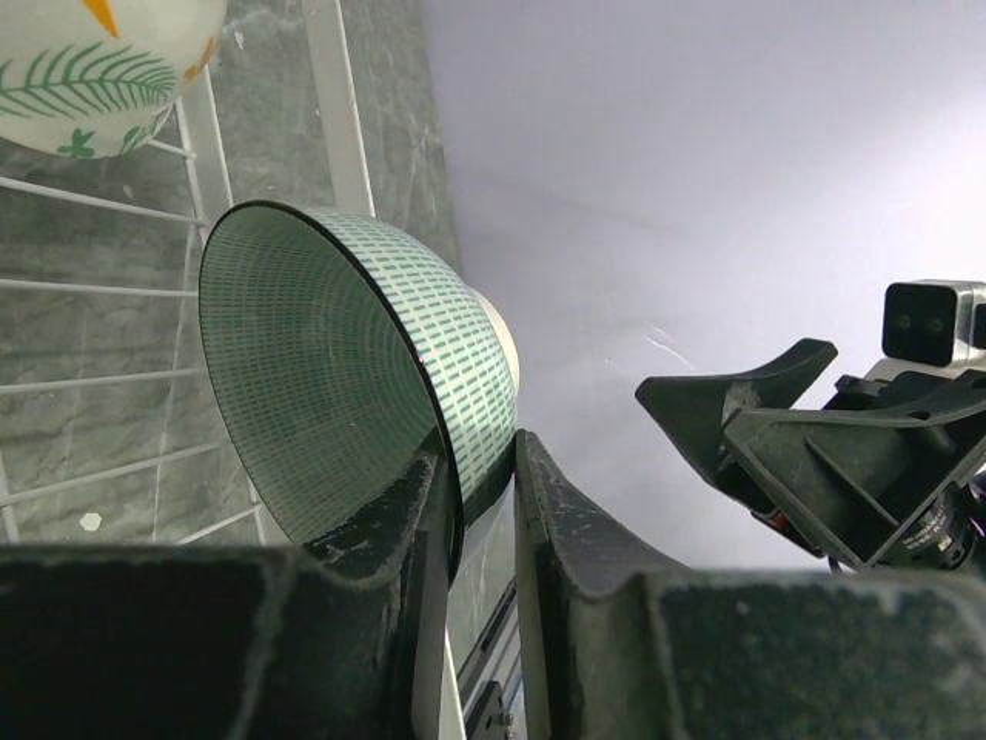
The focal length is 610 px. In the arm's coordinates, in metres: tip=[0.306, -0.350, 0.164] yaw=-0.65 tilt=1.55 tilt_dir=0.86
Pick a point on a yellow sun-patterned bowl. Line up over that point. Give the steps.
Yellow sun-patterned bowl: at (94, 70)
Spot straight below the gripper: (42, 523)
Error right in the picture ≈ -0.087 m (as if seen from straight overhead; perspective puts the point's pixel right of the landing spot)
Error up in the picture ≈ 0.075 m
Picture right, in the arm's axes = (cos(yaw), sin(yaw)) = (cos(-0.65), sin(-0.65)) = (0.796, -0.605)
Picture up, in the arm's axes = (-sin(yaw), cos(yaw)) = (0.605, 0.796)
Move = error right × picture right + error up × picture up = -0.087 × (0.796, -0.605) + 0.075 × (0.605, 0.796) = (-0.024, 0.112) m
New position = tip + move = (0.306, -0.350) + (-0.024, 0.112) = (0.282, -0.238) m
Distance to move = √((-0.024)² + 0.112²) = 0.115 m
Lined up to begin with (within 0.02 m)? 0.115 ≥ 0.02, so no
